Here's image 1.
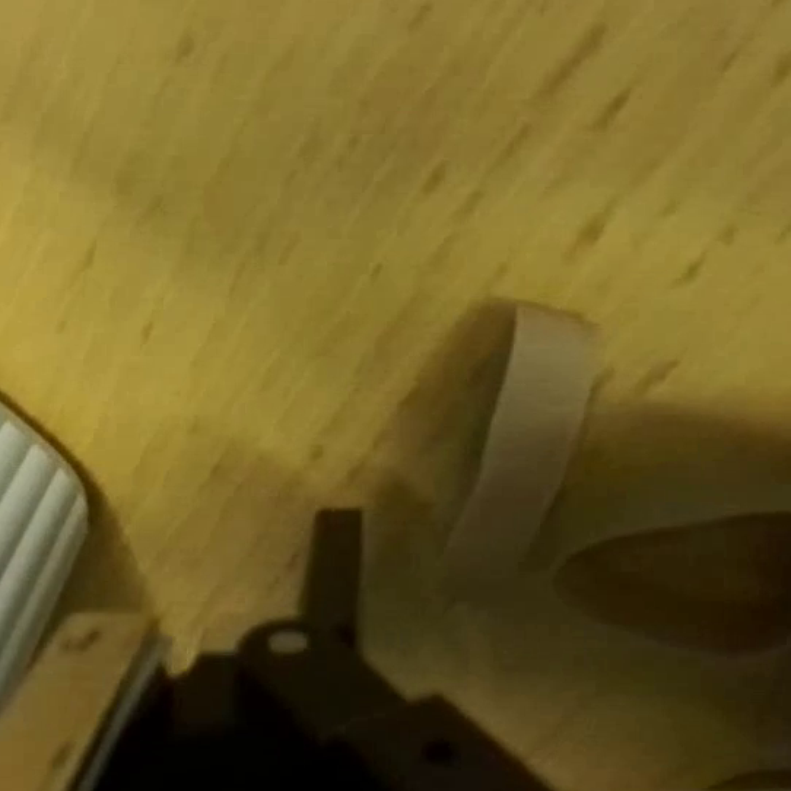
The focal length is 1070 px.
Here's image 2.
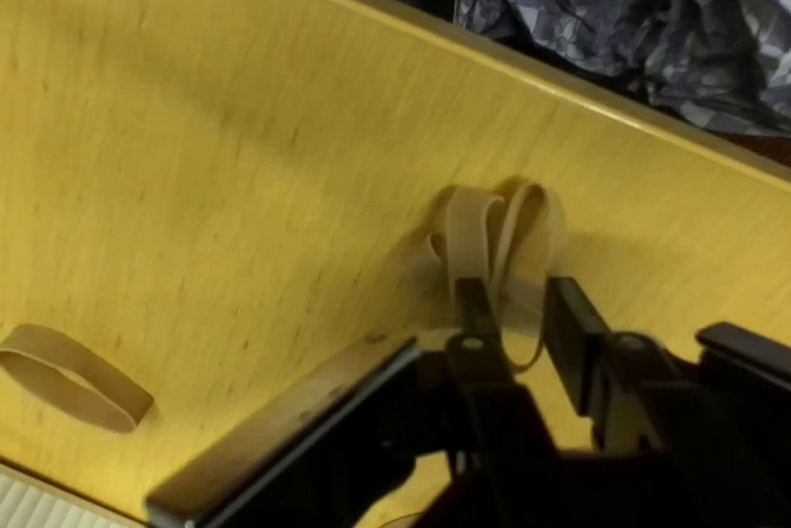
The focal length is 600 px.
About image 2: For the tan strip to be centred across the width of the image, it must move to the right.
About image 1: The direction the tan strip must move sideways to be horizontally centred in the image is left.
